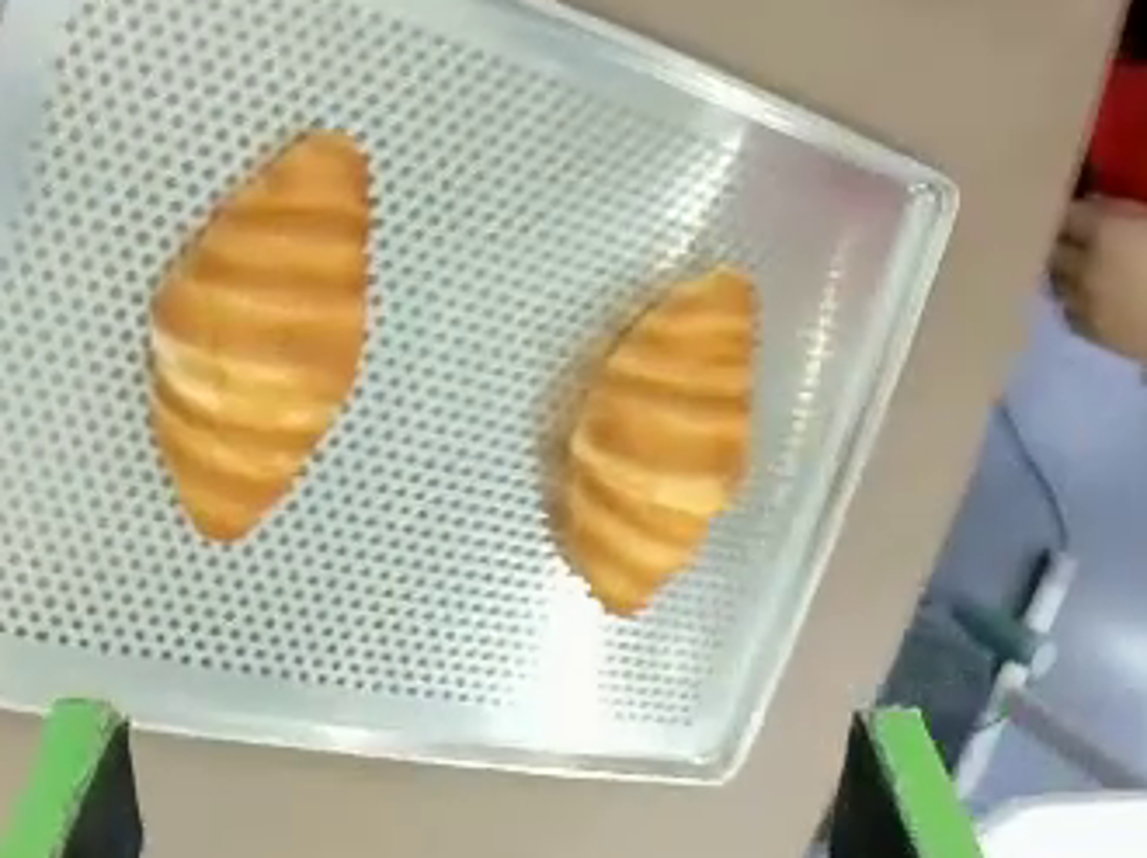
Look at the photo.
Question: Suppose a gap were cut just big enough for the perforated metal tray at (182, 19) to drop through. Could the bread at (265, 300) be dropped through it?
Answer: yes

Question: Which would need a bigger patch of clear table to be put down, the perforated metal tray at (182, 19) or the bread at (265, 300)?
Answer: the perforated metal tray

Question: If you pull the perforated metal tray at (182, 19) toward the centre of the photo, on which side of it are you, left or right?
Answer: right

